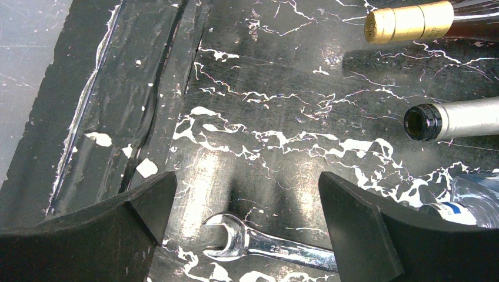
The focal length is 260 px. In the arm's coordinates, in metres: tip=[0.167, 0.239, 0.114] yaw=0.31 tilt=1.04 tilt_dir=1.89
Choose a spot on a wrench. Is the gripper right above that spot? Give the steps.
Wrench: pixel (248, 242)
Where the gripper would land: (249, 180)
Error right in the picture: about -0.001 m
Error up in the picture: about -0.056 m
Picture right, in the arm's axes = (cos(yaw), sin(yaw)) = (cos(0.31), sin(0.31)) = (0.952, 0.305)
Picture up, in the arm's axes = (-sin(yaw), cos(yaw)) = (-0.305, 0.952)
Move = error right * picture right + error up * picture up = -0.001 * (0.952, 0.305) + (-0.056) * (-0.305, 0.952) = (0.016, -0.054) m
New position = tip + move = (0.167, 0.239) + (0.016, -0.054) = (0.183, 0.185) m
Distance to move = sqrt(0.016^2 + (-0.054)^2) = 0.056 m
Lined up (within 0.02 m)? 0.056 >= 0.02, so no
